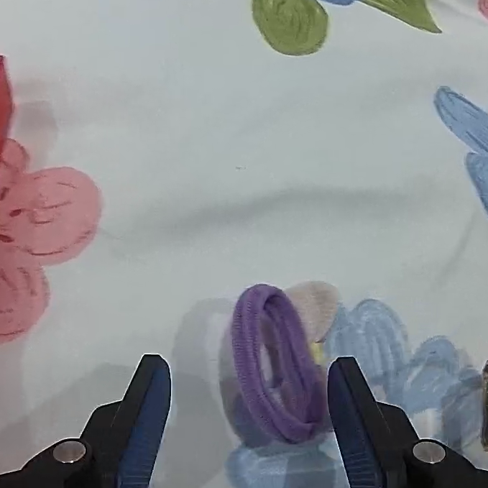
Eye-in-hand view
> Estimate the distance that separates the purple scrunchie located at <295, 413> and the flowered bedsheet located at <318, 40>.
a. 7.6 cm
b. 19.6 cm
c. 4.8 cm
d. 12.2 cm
b. 19.6 cm
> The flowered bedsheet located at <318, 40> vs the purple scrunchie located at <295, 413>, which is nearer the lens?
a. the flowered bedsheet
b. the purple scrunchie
b. the purple scrunchie
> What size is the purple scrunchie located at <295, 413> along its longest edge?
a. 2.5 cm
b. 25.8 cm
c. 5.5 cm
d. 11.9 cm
c. 5.5 cm
